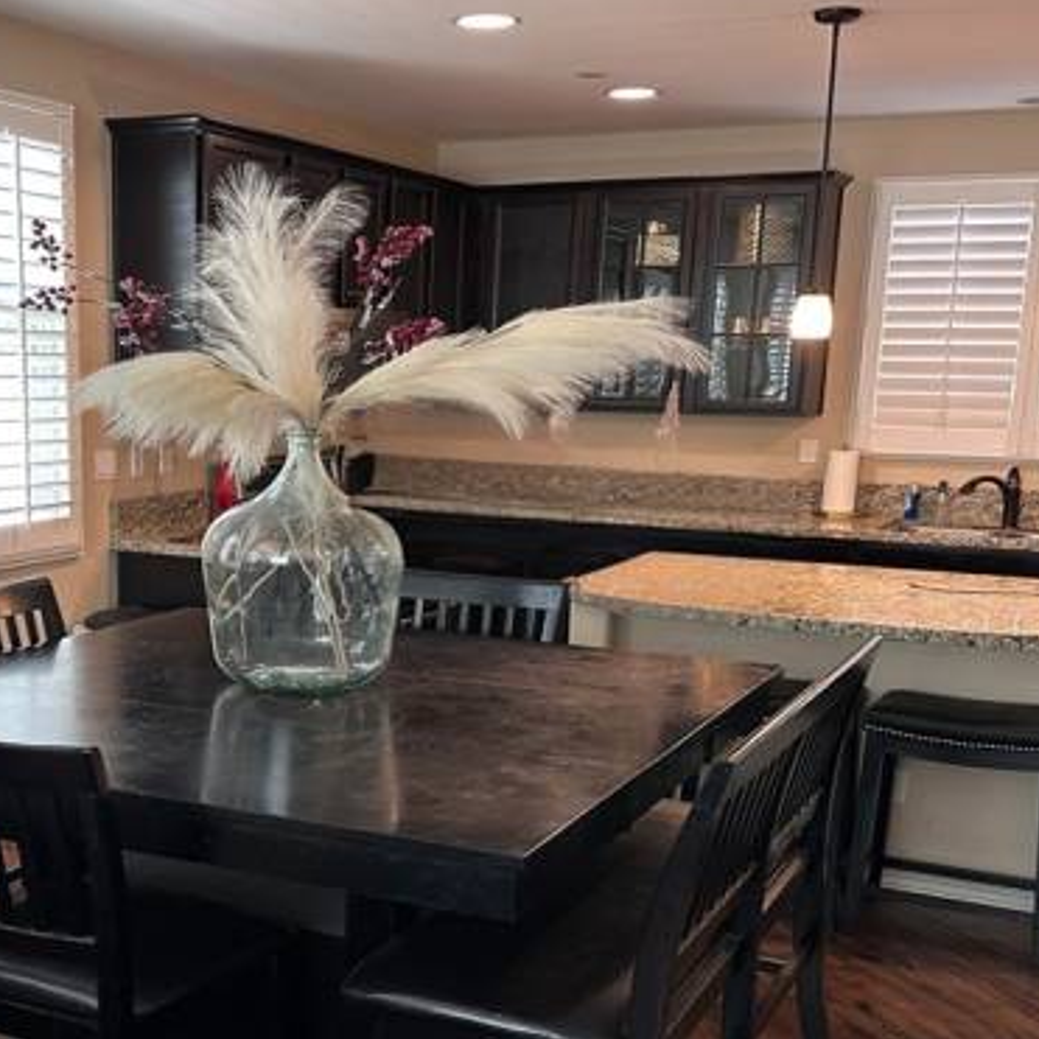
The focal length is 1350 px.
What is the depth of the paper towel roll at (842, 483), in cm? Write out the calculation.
Opposite edges: (844, 448), (836, 518)
True span ~ 29.5 cm
Span in pixels = sqrt((844 - 836)**2 + (518 - 448)**2) = 70 px
Distance from the camera = focal length * true span / span in pixels = 1350 * 29.5 / 70 = 568.9 cm
